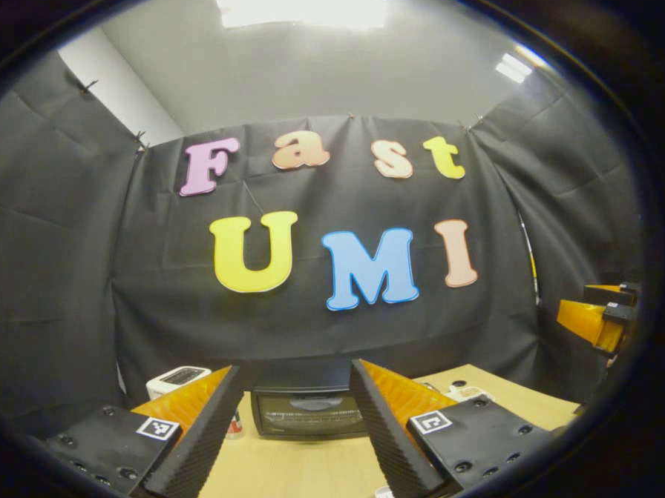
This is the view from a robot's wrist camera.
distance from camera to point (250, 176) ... 938 millimetres
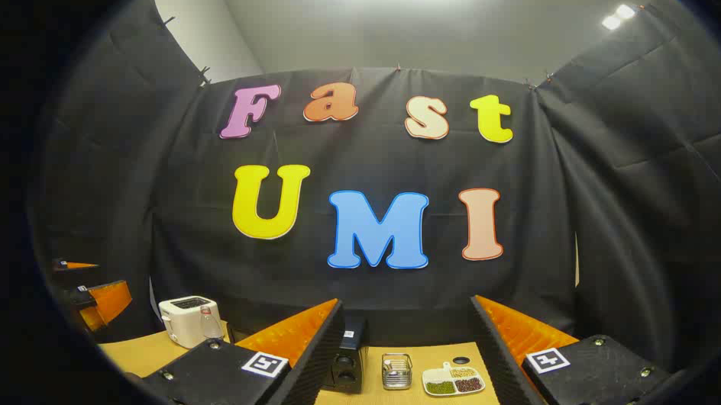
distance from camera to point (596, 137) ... 510 millimetres
